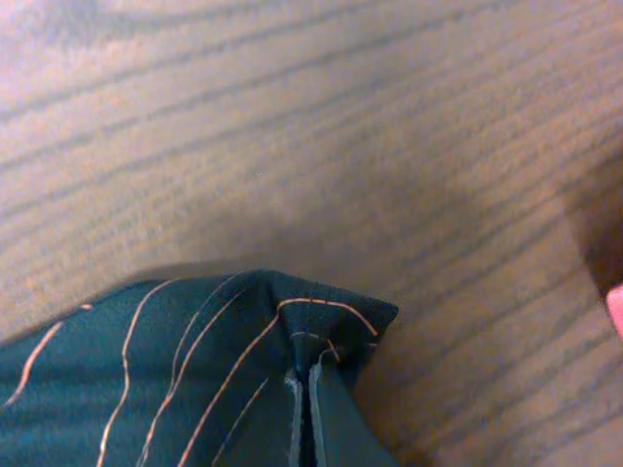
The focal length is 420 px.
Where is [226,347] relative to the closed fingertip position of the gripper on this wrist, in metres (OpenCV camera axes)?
(-0.020, -0.005, 0.012)

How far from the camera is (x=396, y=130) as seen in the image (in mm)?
122

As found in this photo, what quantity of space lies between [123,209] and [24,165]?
0.143ft

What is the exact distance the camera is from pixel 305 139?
0.126 metres

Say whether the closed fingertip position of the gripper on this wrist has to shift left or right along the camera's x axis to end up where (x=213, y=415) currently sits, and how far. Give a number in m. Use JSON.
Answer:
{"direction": "left", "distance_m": 0.022}

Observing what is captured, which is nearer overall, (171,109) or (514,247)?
(514,247)

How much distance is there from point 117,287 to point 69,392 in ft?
0.098

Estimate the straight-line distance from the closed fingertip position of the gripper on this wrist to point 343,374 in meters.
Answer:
0.013

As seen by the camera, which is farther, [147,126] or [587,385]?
[147,126]

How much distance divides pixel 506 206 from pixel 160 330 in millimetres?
96

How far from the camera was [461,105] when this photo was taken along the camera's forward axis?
0.398 ft

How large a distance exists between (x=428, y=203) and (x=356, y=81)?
0.148 feet

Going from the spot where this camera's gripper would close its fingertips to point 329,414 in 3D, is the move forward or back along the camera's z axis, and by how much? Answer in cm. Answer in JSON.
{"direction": "back", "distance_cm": 2.9}

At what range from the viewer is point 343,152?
122 mm

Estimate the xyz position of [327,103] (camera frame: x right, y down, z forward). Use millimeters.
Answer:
(5, -40, 128)

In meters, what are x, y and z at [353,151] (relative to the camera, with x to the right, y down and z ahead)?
(0.012, -0.024, 0.122)

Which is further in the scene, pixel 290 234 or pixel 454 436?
pixel 290 234

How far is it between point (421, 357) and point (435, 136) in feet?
0.199

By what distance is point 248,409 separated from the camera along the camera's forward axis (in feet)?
0.339

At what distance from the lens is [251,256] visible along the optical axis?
0.117 m

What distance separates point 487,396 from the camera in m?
0.098

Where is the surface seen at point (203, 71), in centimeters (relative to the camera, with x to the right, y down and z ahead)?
(-3.6, -5.4, 13.9)

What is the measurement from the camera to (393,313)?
106mm

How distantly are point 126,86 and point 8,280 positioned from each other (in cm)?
7.3

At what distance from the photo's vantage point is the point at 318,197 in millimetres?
119
